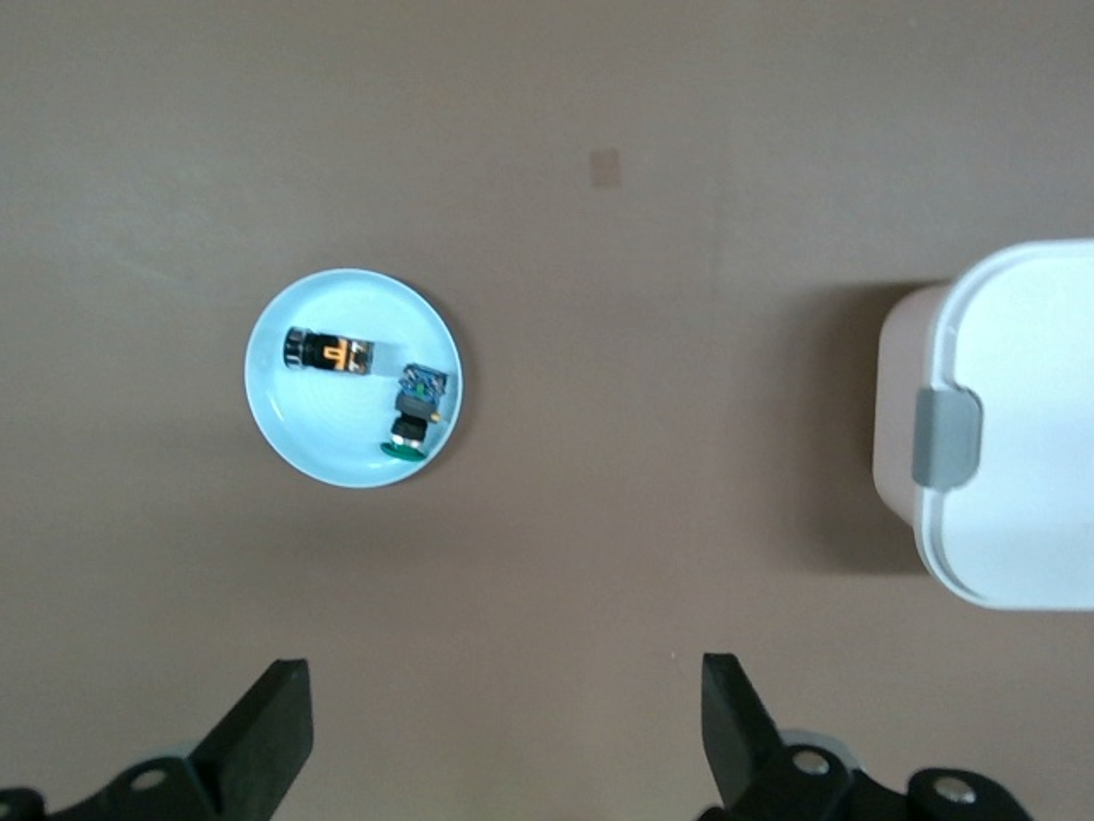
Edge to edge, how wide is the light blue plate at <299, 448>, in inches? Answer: Edge to edge, the light blue plate at <299, 448> spans 7.3 in.
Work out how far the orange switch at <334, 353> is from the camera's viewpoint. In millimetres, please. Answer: The camera is separated from the orange switch at <334, 353> by 534 mm.
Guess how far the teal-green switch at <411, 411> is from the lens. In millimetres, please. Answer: The range from the camera to the teal-green switch at <411, 411> is 543 mm.
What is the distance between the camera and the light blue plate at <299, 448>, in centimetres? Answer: Along the camera's viewing axis, the light blue plate at <299, 448> is 58.1 cm out.
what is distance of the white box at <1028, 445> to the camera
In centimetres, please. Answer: The range from the camera to the white box at <1028, 445> is 40.5 cm.
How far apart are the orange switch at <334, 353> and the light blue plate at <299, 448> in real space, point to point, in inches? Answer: In the real scene, the orange switch at <334, 353> and the light blue plate at <299, 448> are separated by 4.0 in, point to point.
